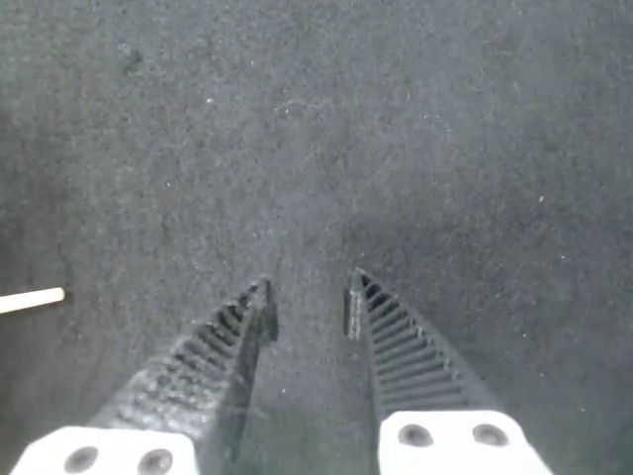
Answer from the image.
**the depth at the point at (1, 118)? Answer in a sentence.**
The camera is separated from the point at (1, 118) by 6.5 inches.

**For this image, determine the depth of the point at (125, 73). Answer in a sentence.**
The point at (125, 73) sits 6.6 inches from the camera.

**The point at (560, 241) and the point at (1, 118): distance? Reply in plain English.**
Straight-line distance, the point at (560, 241) to the point at (1, 118): 8.3 inches.

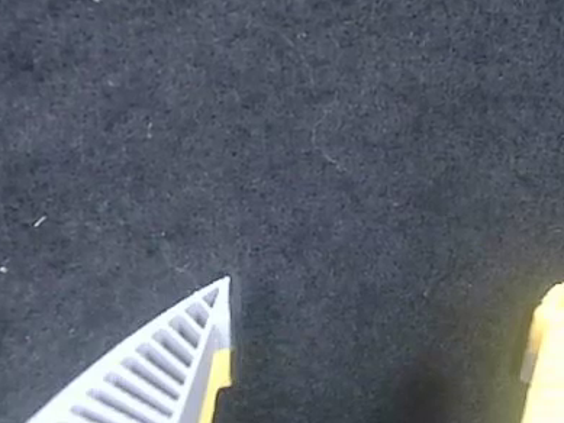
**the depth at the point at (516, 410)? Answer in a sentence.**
The camera is separated from the point at (516, 410) by 6.3 inches.

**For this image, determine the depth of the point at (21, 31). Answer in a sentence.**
The point at (21, 31) sits 5.6 inches from the camera.

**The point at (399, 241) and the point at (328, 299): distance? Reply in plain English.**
Straight-line distance, the point at (399, 241) to the point at (328, 299): 0.9 inches.

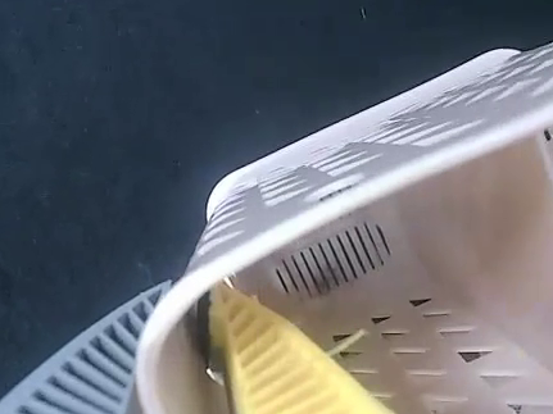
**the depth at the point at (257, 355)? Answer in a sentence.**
The camera is separated from the point at (257, 355) by 4.2 inches.

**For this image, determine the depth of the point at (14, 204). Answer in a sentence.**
The point at (14, 204) sits 9.7 inches from the camera.

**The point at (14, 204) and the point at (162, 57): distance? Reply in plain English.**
Straight-line distance, the point at (14, 204) to the point at (162, 57): 3.5 inches.

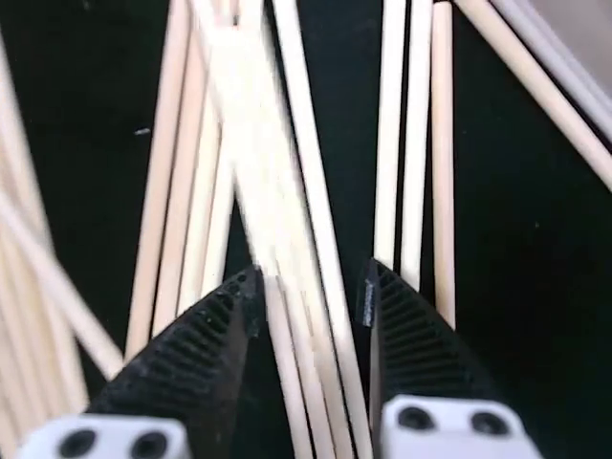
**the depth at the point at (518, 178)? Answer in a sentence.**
The camera is separated from the point at (518, 178) by 5.3 inches.

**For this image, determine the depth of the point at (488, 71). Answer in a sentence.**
The point at (488, 71) sits 5.1 inches from the camera.

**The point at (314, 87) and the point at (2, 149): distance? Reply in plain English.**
Straight-line distance, the point at (314, 87) to the point at (2, 149): 3.5 inches.

